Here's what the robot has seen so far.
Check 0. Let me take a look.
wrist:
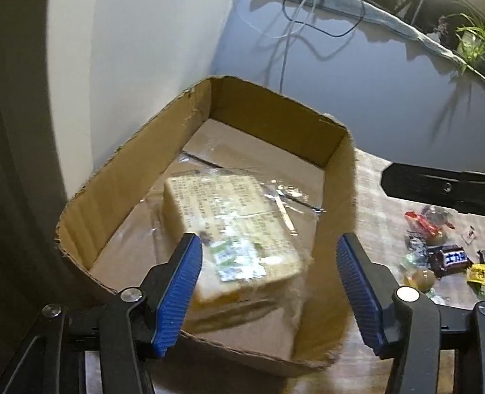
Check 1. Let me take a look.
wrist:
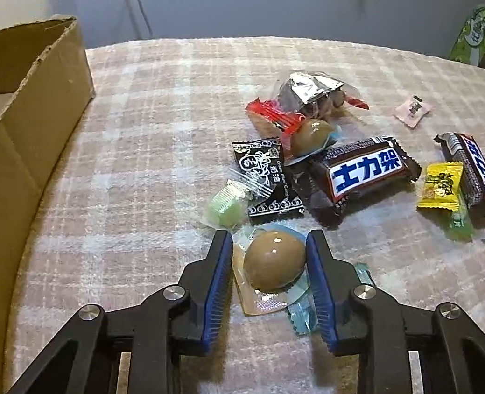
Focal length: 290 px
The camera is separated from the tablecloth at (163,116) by 183 mm.
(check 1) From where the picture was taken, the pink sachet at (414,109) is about 204 mm away.
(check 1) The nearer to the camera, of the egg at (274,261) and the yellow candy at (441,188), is the egg.
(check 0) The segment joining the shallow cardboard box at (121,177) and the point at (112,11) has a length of 110 mm.
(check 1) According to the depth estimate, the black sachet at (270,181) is 148 mm from the camera.
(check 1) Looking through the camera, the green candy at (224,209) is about 138 mm away.
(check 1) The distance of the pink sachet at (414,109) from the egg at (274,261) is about 188 mm.
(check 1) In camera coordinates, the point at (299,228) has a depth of 145 mm.
